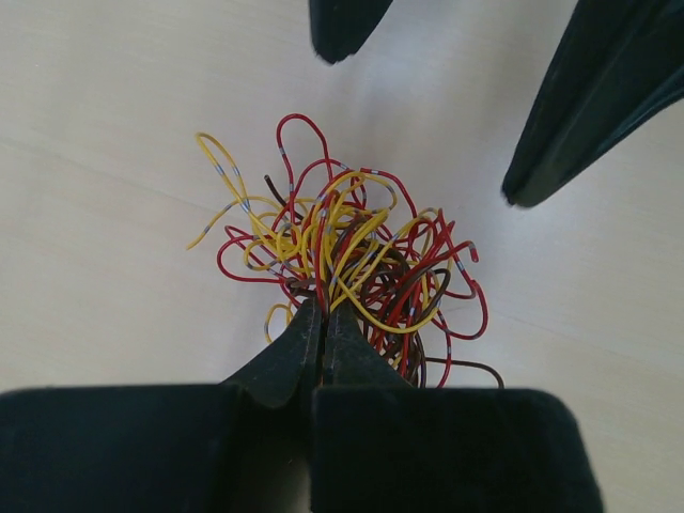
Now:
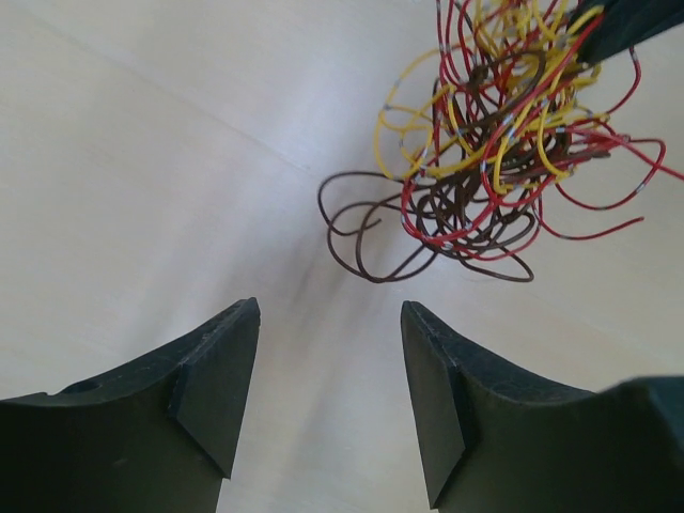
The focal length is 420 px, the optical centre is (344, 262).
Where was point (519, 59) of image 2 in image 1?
moved
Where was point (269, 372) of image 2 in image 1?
hidden
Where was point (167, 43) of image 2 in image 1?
[81, 117]
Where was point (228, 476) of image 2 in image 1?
on the gripper
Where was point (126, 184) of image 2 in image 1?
[69, 267]
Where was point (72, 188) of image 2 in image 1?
[25, 279]
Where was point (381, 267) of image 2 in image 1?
hidden
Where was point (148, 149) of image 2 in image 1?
[81, 229]
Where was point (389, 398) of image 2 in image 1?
hidden
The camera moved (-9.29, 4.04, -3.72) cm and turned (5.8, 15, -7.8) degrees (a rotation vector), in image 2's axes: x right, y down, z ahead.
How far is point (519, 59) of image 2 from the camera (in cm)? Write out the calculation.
In image 1: it moved, so can't triangulate
Estimated depth ≈ 14.0 cm
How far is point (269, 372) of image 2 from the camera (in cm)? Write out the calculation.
In image 1: hidden, so can't triangulate
Estimated depth ≈ 22.8 cm
